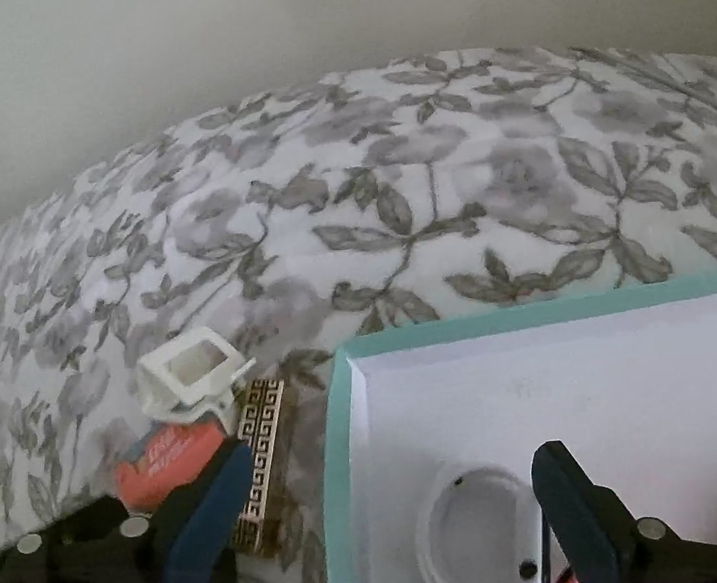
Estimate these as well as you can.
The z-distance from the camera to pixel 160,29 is 0.366 meters.
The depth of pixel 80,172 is 0.507 meters.
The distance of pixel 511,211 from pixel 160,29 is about 0.441 meters.
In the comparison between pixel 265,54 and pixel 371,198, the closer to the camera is pixel 371,198.
